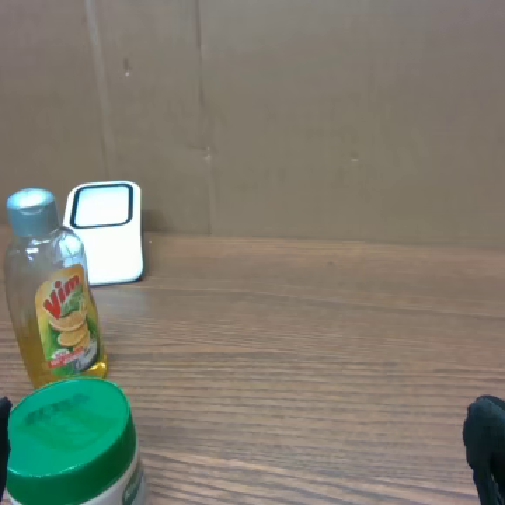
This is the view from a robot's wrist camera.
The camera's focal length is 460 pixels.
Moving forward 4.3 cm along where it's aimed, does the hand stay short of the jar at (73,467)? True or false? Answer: true
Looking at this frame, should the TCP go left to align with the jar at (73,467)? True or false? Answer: true
